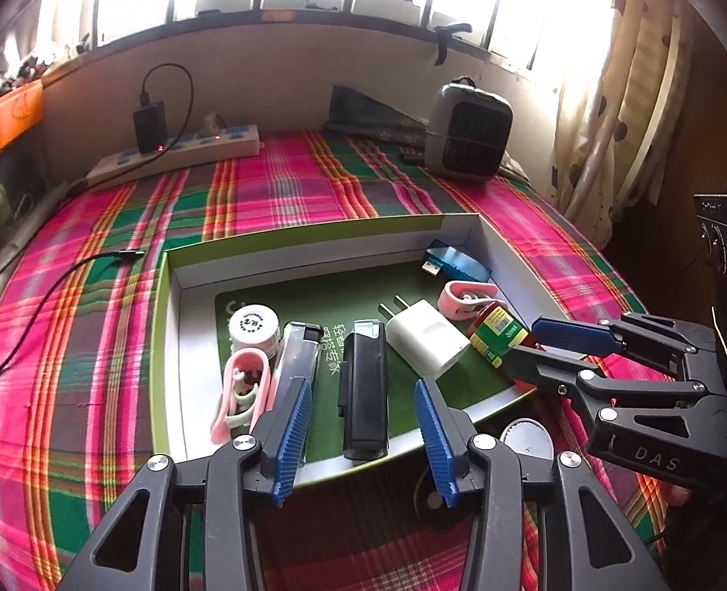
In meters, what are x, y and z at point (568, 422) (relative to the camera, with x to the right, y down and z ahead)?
(0.140, 0.084, 0.155)

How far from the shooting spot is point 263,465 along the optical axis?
69mm

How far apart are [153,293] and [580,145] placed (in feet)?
2.27

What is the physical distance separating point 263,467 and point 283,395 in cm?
6.8

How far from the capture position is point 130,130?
31.4 cm

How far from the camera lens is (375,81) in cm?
41.0

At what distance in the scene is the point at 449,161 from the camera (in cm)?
35.0

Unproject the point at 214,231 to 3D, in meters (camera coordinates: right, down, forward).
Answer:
(-0.125, -0.055, 0.228)

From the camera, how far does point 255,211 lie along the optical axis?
0.26 m

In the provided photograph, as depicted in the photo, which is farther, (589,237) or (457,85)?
(589,237)

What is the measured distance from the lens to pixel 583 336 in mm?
140

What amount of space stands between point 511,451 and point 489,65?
0.65 m

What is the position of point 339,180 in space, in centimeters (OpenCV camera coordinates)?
(-2.5, -12.6, 31.0)

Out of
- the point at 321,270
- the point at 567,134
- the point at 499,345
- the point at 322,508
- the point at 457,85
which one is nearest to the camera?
the point at 322,508

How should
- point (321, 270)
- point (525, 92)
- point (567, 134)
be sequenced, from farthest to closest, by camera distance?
point (525, 92), point (567, 134), point (321, 270)

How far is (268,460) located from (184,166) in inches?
15.12

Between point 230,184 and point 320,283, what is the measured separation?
18.0cm

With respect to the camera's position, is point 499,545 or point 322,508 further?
point 322,508

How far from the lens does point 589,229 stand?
497mm

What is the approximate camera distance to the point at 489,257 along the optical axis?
9.24 inches

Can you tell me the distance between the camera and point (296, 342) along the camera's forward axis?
155 millimetres

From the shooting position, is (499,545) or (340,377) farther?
(340,377)

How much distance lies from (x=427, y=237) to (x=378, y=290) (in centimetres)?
6.6
